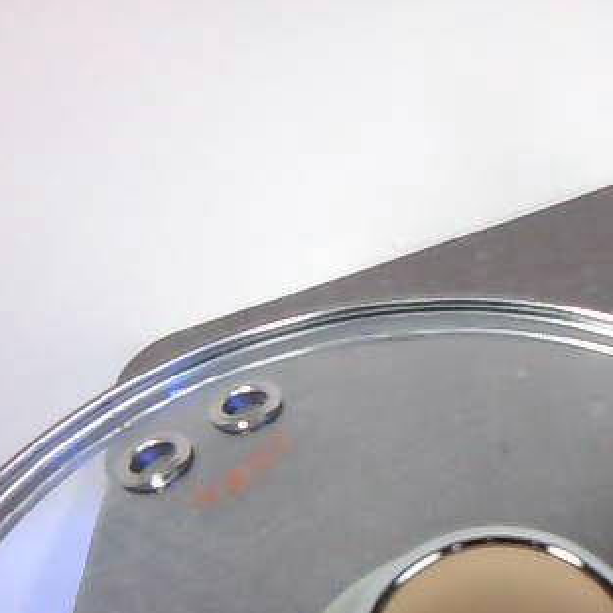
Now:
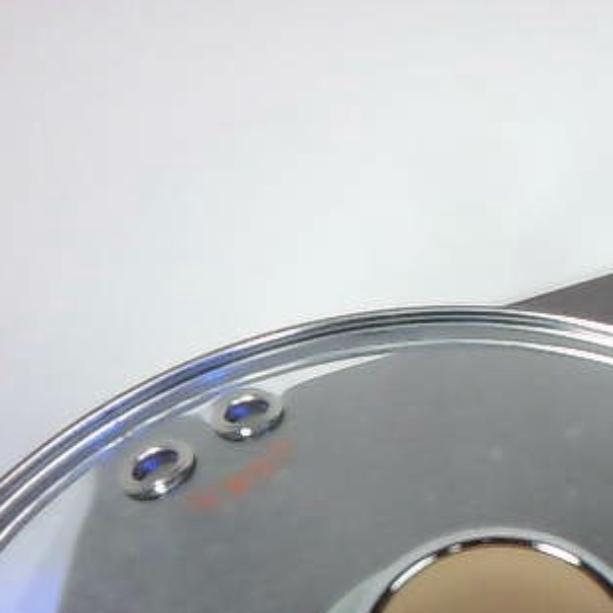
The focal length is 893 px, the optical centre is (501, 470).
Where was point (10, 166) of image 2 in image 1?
[12, 83]
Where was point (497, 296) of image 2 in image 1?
[515, 206]
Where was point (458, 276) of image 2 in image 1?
[476, 186]
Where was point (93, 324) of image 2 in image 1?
[106, 247]
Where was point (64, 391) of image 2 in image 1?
[81, 317]
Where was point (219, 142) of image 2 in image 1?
[224, 49]
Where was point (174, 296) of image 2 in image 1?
[186, 216]
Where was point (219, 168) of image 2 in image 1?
[225, 77]
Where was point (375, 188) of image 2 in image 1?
[387, 93]
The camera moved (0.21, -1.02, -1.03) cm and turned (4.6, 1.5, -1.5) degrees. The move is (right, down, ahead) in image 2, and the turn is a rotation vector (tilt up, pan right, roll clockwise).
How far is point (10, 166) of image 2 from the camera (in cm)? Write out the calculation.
Match in image 1: (12, 83)
Lens distortion: small
Corrected for the turn = (12, 83) rotated by (-4.6, -1.5, 1.5) degrees = (6, 148)
Disparity in y = 148 − 166 = -18 px
Pixels from centre = 148 − 470 = -322 px
Depth = (focal length × move down − pixels from centre × move ahead) ÷ disparity = (893 × (-1.02) − (-322) × (-1.03)) ÷ (-18) = (-910.86 − 331.66) ÷ (-18) = -1242.52 ÷ (-18) = 69.0 cm
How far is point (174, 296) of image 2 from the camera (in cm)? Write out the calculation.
Match in image 1: (186, 216)
Lens distortion: small
Corrected for the turn = (186, 216) rotated by (-4.6, -1.5, 1.5) degrees = (172, 282)
Disparity in y = 282 − 296 = -14 px
Pixels from centre = 282 − 470 = -188 px
Depth = (focal length × move down − pixels from centre × move ahead) ÷ disparity = (893 × (-1.02) − (-188) × (-1.03)) ÷ (-14) = (-910.86 − 193.64) ÷ (-14) = -1104.5 ÷ (-14) = 78.9 cm
